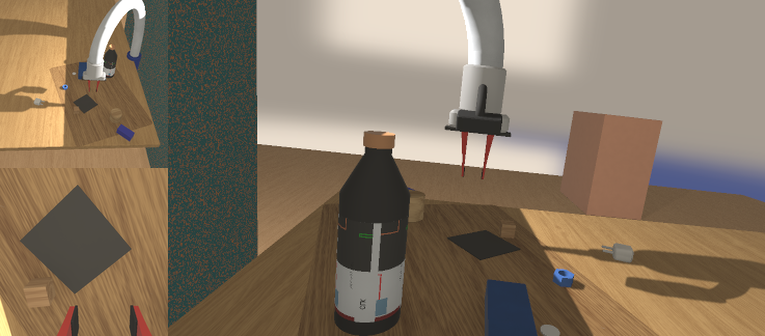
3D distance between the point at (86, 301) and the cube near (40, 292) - 6.0 cm
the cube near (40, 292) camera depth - 19.8 cm
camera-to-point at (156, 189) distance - 17.7 cm
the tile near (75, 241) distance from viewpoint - 20.0 cm
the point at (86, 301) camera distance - 22.4 cm
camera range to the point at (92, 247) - 20.0 cm
